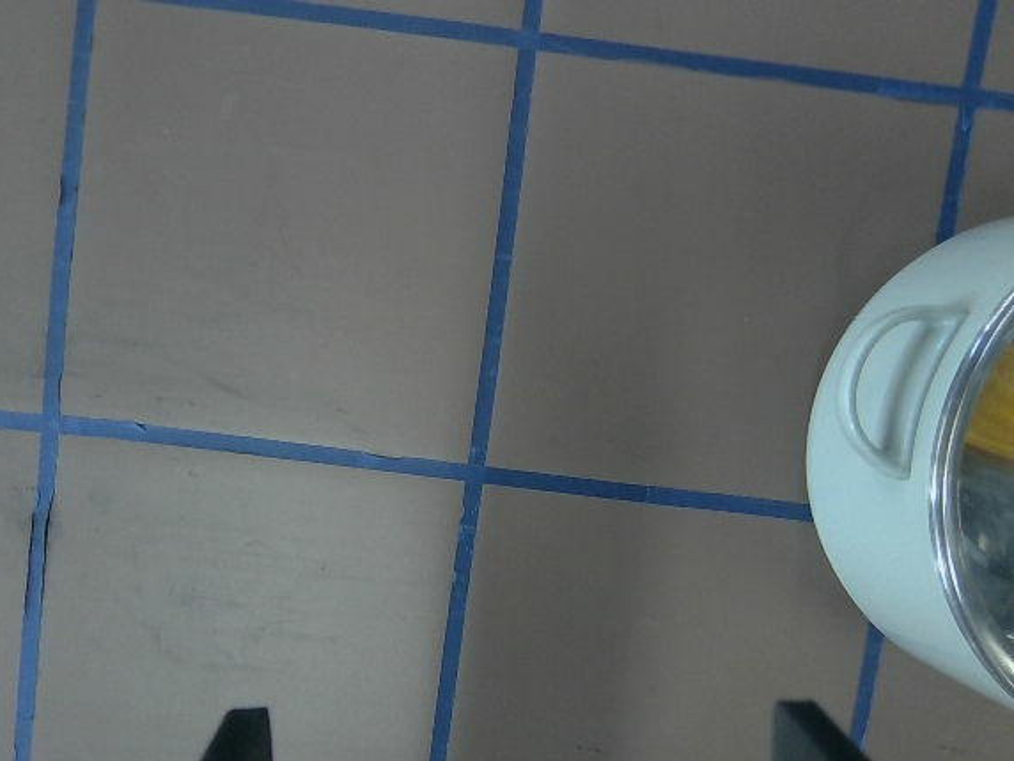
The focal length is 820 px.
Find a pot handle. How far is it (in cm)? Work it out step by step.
Pixel: (940, 320)
Edges: (863, 459), (915, 308)
Apparent size = sqrt((915 - 863)^2 + (459 - 308)^2) = 160 px
Real size ≈ 6.7 cm
Distance = focal length * real size / apparent size = 820 * 6.7 / 160 = 34.3 cm
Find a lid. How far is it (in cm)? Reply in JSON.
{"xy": [968, 415], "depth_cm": 33.5}
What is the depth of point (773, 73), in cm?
44.7
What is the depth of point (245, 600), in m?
0.471
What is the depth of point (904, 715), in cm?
47.6
